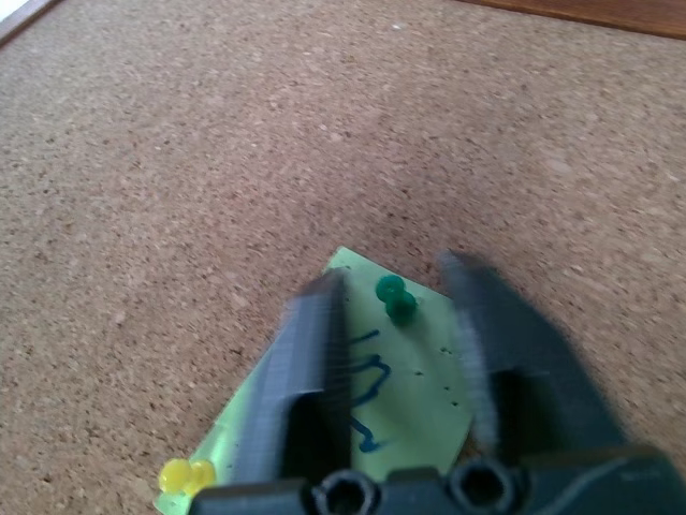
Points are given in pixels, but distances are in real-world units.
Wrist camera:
the spot at <325, 352> to the spot at <232, 172> straight line - 9.3 cm
yellow pin position in the image - <185, 473>
green-headed pushpin position in the image - <392, 297>
the spot at <207, 327> / the spot at <555, 351> distance - 8.9 cm
